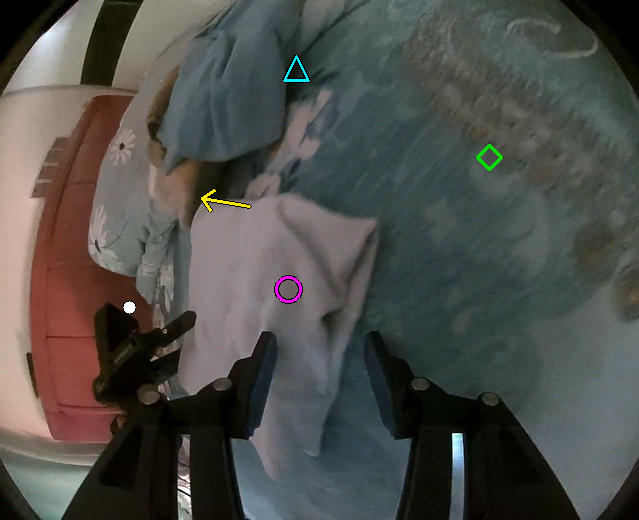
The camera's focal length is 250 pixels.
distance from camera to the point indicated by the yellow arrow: 25.8 centimeters.
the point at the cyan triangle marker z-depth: 17.9 centimeters.
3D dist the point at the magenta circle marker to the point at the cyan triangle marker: 21.8 centimeters.
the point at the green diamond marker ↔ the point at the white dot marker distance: 103.2 centimeters.
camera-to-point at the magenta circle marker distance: 12.7 centimeters.
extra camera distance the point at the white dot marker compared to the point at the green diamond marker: 64.5 centimeters.
